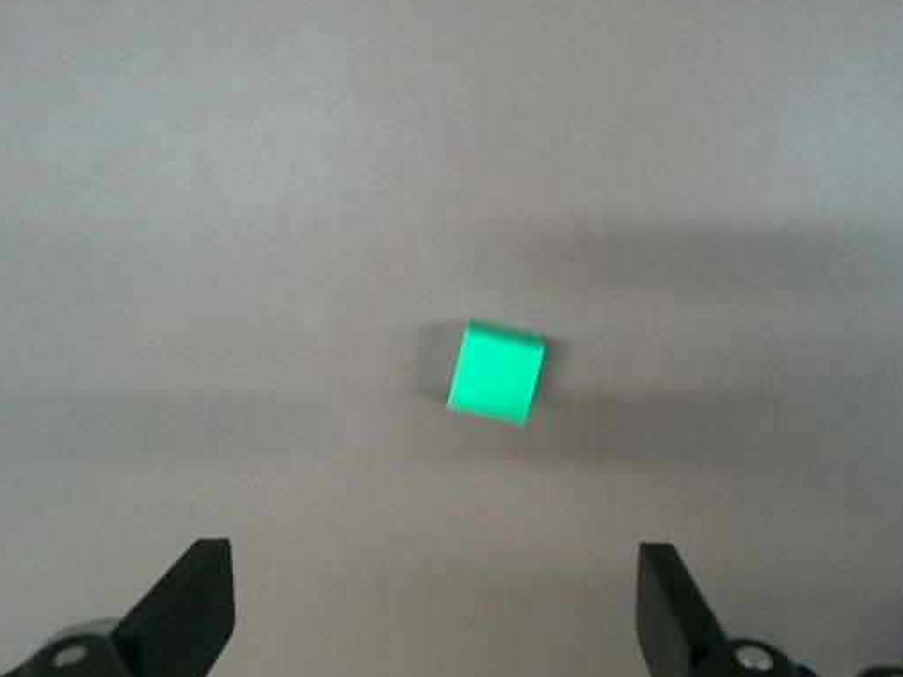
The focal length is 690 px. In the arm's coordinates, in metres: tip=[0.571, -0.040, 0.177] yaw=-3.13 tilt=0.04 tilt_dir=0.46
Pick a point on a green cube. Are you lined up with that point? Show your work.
Green cube: at (496, 372)
Spot straight below the gripper: (470, 421)
Gap right in the picture ≈ 0.013 m
Gap up in the picture ≈ 0.028 m
Picture right, in the arm's axes = (cos(yaw), sin(yaw)) = (cos(-3.13), sin(-3.13)) = (-1.000, -0.012)
Picture up, in the arm's axes = (-sin(yaw), cos(yaw)) = (0.012, -1.000)
Move = gap right · picture right + gap up · picture up = 0.013 · (-1.000, -0.012) + 0.028 · (0.012, -1.000) = (-0.013, -0.028) m
Target = tip + move = (0.571, -0.040) + (-0.013, -0.028) = (0.558, -0.068) m
Distance to move = √((-0.013)² + (-0.028)²) = 0.031 m
Lined up (within 0.02 m)? 0.031 ≥ 0.02, so no
